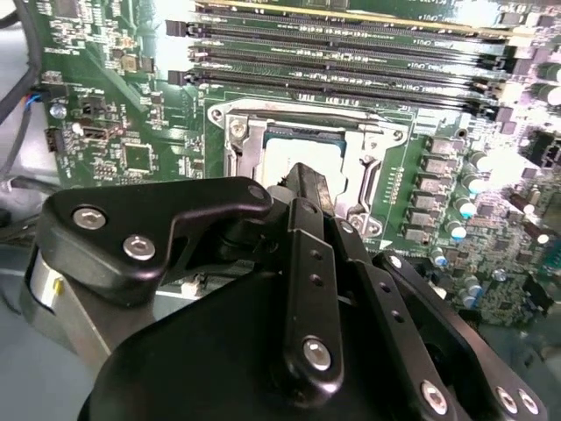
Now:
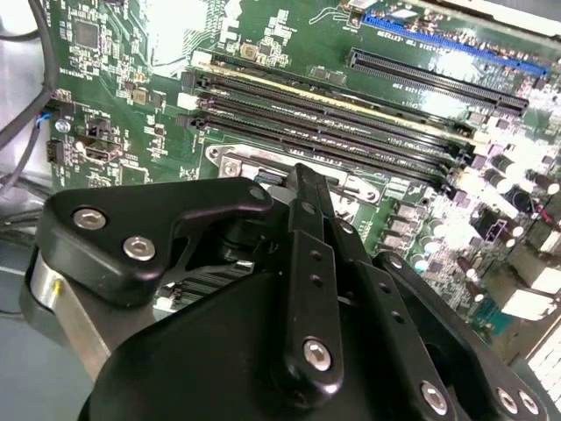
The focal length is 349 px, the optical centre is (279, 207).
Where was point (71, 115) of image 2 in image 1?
[65, 98]
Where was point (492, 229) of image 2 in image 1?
[548, 152]
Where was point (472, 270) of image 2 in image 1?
[531, 207]
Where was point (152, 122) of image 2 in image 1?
[147, 91]
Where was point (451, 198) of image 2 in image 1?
[494, 118]
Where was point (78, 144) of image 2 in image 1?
[75, 125]
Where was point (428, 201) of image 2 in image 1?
[465, 132]
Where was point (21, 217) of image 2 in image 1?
[35, 220]
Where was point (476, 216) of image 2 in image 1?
[526, 143]
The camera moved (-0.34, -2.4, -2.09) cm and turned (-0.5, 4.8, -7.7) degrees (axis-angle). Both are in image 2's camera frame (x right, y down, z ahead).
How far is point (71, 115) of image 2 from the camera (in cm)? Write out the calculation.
Match in image 1: (65, 98)
Lens distortion: small
Corrected for the turn = (65, 98) rotated by (0.5, -4.8, 7.7) degrees = (40, 57)
Parallax in y = 57 - 115 = -58 px
Pixels from centre = 57 - 207 = -150 px
Depth = (focal length * move down - pixels from centre * move ahead) / parallax = (349 * (-2.4) - (-150) * (-2.09)) / (-58) = (-837.6 - 313.5) / (-58) = -1151.1 / (-58) = 19.8 cm
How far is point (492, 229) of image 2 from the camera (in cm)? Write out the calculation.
Match in image 1: (548, 152)
Lens distortion: small
Corrected for the turn = (548, 152) rotated by (0.5, -4.8, 7.7) degrees = (509, 185)
Parallax in y = 185 - 229 = -44 px
Pixels from centre = 185 - 207 = -22 px
Depth = (focal length * move down - pixels from centre * move ahead) / parallax = (349 * (-2.4) - (-22) * (-2.09)) / (-44) = (-837.6 - 45.98) / (-44) = -883.58 / (-44) = 20.1 cm
